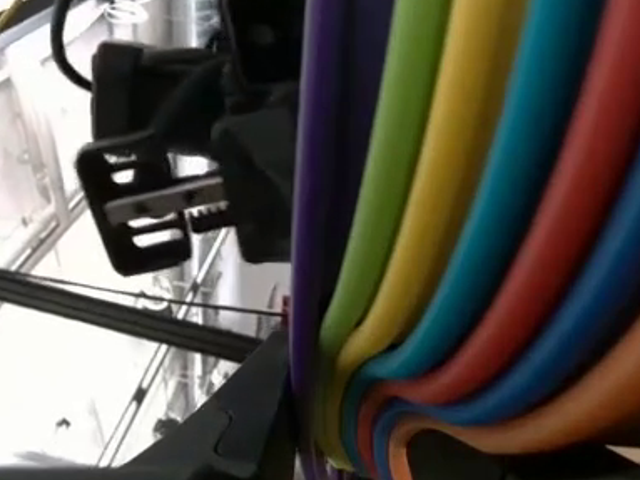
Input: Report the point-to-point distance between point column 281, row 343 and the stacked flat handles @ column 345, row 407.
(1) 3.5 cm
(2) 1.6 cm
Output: (2) 1.6 cm
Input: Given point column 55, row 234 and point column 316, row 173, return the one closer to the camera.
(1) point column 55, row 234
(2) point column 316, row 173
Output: (2) point column 316, row 173
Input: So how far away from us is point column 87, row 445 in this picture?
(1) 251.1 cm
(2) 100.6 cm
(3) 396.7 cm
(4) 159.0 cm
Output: (3) 396.7 cm
